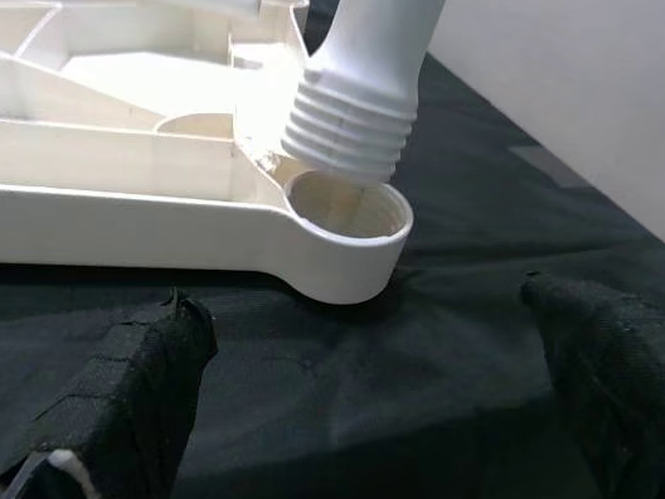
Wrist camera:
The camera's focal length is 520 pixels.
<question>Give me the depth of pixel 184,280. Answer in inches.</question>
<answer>~7.8 inches</answer>
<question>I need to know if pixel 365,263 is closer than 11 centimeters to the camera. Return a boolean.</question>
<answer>False</answer>
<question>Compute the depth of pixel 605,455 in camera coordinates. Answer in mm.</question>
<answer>~75 millimeters</answer>
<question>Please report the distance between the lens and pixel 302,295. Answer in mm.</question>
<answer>~204 millimeters</answer>
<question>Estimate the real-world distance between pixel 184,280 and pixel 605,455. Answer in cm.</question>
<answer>~15.7 centimeters</answer>
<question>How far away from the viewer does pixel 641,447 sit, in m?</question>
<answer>~0.068 meters</answer>
